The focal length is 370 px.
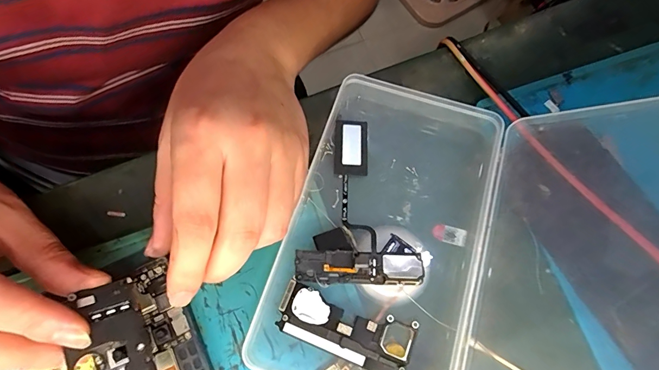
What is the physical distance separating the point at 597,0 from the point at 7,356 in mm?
406

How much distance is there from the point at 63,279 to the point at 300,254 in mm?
113

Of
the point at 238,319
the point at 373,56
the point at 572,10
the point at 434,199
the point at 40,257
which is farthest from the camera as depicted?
the point at 373,56

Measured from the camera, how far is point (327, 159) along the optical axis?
0.23 metres

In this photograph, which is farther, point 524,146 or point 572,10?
point 572,10

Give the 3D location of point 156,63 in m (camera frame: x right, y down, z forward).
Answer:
(-0.140, -0.098, 0.295)

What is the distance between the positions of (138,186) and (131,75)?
4.87 inches

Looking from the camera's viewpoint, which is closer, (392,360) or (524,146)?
(392,360)

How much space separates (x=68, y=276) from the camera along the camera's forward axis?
0.17 metres

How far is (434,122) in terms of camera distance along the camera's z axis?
0.779 feet

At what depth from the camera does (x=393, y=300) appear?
0.21 meters

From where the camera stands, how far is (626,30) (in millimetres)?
268

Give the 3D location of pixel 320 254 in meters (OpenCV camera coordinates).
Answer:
(-0.005, 0.038, 0.202)

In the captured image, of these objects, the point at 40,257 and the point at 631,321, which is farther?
the point at 631,321

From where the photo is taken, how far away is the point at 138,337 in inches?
6.82

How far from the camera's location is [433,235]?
0.737 feet

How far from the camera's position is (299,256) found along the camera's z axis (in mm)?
200

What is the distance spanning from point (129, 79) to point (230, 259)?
0.677 ft

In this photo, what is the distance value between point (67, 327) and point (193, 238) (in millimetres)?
64

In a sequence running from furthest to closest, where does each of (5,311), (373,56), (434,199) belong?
1. (373,56)
2. (434,199)
3. (5,311)

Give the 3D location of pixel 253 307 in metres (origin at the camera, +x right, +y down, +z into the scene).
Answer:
(-0.043, 0.069, 0.205)

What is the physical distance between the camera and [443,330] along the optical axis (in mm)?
201

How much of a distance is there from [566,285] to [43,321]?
265mm
